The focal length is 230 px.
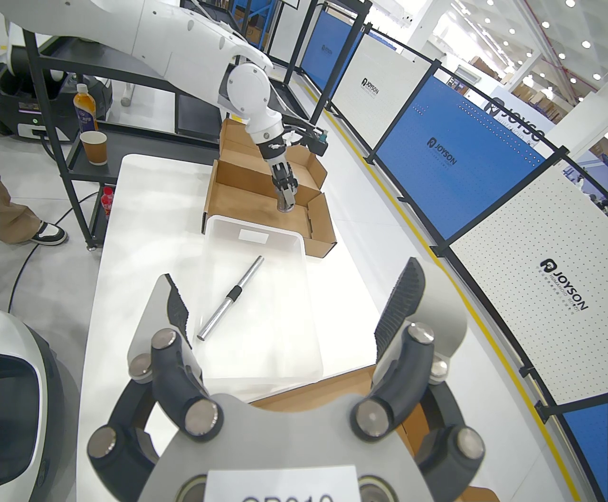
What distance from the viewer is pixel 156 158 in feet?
1.883

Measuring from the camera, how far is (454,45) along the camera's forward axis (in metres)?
3.372

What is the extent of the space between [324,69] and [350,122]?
40.57 inches

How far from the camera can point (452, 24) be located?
10.554ft

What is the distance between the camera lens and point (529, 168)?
1392 millimetres

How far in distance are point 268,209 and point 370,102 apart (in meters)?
2.590

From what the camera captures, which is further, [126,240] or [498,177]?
[498,177]

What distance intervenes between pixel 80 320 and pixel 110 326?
2.800 feet

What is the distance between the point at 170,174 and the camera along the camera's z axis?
557mm

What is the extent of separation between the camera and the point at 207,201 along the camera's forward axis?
0.486 meters

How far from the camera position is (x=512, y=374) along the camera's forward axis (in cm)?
139.9

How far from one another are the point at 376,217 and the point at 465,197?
701 millimetres

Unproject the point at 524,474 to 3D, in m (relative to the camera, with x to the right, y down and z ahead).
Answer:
(1.198, 1.186, 1.016)

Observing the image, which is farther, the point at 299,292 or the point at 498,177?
the point at 498,177

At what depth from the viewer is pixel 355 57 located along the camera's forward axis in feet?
8.598

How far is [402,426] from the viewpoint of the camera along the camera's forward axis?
407 mm

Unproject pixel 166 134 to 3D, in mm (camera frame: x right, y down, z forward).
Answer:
(-534, -462, 909)

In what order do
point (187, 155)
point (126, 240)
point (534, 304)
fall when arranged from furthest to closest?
point (534, 304)
point (187, 155)
point (126, 240)

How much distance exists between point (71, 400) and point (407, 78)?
3180 millimetres

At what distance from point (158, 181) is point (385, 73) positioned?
2746 mm

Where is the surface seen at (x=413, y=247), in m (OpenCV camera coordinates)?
(0.989, 0.007, 1.906)

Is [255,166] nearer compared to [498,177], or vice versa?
[255,166]

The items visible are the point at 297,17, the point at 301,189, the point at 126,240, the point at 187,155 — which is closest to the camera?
the point at 126,240
